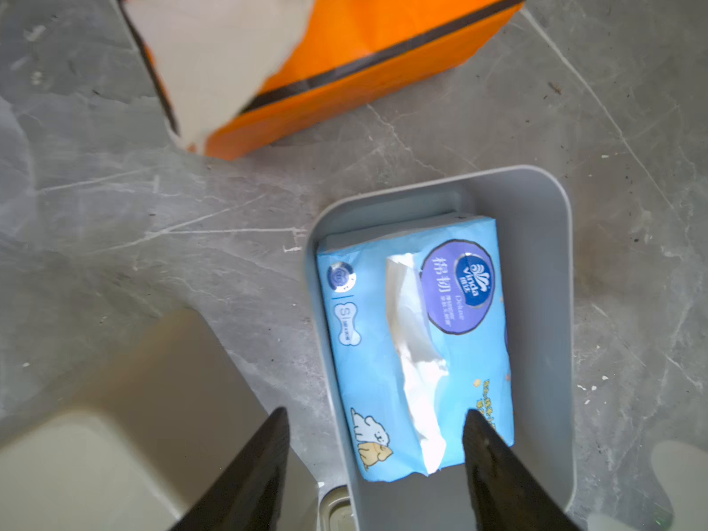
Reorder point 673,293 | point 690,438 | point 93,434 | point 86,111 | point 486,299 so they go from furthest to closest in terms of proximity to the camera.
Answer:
1. point 690,438
2. point 673,293
3. point 86,111
4. point 486,299
5. point 93,434

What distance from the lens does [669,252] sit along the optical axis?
0.23 metres

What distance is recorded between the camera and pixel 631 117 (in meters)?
0.21

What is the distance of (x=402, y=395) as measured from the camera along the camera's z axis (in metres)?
0.16

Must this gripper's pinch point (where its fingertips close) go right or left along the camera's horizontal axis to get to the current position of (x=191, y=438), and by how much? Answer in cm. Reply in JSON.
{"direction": "left", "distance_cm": 8.6}

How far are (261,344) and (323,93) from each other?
0.530 ft

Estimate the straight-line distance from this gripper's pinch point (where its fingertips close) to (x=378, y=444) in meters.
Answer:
0.09

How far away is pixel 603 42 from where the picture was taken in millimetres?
194

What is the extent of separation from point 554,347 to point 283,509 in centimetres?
18.6

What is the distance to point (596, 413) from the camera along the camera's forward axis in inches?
10.16

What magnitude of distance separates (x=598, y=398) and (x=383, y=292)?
0.25m

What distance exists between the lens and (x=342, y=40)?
11.1 centimetres

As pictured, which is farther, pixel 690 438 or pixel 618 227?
pixel 690 438

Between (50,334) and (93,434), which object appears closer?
(93,434)

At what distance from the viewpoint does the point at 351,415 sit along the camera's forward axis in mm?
170

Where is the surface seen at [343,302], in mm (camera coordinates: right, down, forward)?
(-5, 18, 155)

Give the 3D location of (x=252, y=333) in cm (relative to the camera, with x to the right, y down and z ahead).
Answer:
(-7.1, 4.5, 21.5)

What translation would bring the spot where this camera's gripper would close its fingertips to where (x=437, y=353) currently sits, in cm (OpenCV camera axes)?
(3.8, -0.6, 5.5)

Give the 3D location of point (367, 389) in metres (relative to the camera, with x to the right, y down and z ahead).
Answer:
(0.008, 0.063, 0.163)

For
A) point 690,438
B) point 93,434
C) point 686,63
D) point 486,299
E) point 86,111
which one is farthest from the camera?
point 690,438

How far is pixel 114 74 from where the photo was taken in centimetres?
17.6

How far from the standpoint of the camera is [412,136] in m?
0.20

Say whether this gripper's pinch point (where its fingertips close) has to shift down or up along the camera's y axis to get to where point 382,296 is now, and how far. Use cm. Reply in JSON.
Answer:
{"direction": "up", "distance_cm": 3.3}

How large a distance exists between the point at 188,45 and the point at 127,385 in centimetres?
13.0

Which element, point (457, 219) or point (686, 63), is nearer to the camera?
point (457, 219)

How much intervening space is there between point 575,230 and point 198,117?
25.8 centimetres

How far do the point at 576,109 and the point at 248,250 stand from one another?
25.1 centimetres
